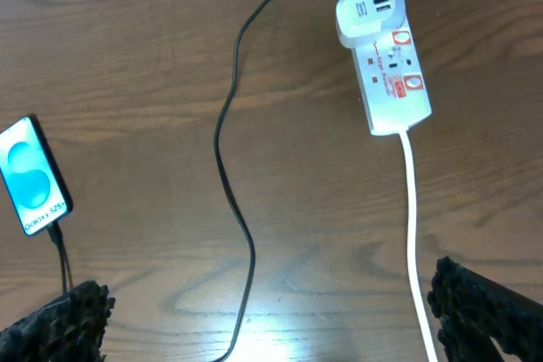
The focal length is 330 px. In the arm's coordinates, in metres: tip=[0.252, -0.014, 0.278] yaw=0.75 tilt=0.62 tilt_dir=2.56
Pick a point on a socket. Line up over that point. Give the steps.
Socket: pixel (390, 68)
Going straight down, the gripper lands at: (298, 252)
Gap right in the image ≈ 0.105 m
Gap up in the image ≈ 0.200 m
Image right, in the arm's axes = (cos(yaw), sin(yaw)) = (cos(0.75), sin(0.75)) = (0.732, 0.682)
Image up, in the arm's axes = (-sin(yaw), cos(yaw)) = (-0.682, 0.732)
Move = gap right × image right + gap up × image up = 0.105 × (0.732, 0.682) + 0.200 × (-0.682, 0.732) = (-0.060, 0.218) m
New position = tip + move = (0.252, -0.014) + (-0.060, 0.218) = (0.192, 0.204) m
Distance to move = √((-0.060)² + 0.218²) = 0.226 m
Lined up before moving (within 0.02 m)? 0.226 ≥ 0.02, so no
